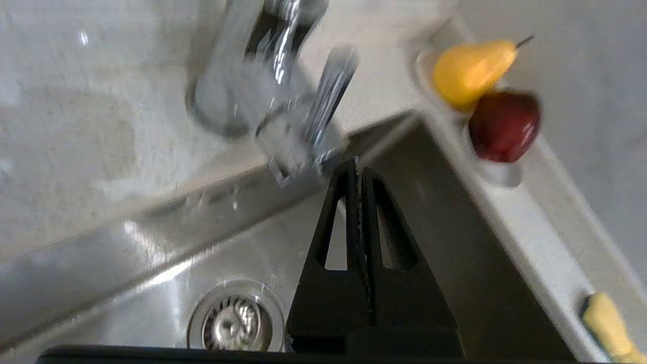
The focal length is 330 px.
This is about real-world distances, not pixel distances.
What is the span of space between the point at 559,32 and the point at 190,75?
0.421 meters

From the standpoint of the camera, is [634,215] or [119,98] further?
[634,215]

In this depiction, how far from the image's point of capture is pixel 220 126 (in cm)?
22.2

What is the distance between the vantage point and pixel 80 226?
0.519 ft

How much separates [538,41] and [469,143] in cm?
15.7

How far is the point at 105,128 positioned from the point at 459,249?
16.09 inches

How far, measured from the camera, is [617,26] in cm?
35.3

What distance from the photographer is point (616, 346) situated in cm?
36.7

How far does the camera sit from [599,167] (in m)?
0.400

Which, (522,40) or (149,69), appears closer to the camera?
(149,69)

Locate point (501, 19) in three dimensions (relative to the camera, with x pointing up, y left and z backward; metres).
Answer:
(0.218, -0.233, -0.425)

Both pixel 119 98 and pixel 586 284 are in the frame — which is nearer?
pixel 119 98

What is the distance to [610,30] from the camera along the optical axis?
0.357 meters

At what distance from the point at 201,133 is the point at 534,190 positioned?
1.418ft

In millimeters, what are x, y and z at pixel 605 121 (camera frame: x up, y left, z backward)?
(77, -334, -383)

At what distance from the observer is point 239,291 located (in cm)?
40.3

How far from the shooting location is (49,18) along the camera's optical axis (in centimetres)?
15.8

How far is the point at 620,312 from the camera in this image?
1.368 feet

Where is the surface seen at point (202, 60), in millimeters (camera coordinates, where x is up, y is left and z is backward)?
(91, 88, -236)

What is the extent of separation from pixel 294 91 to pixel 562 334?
0.417 m

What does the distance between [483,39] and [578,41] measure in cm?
10.8
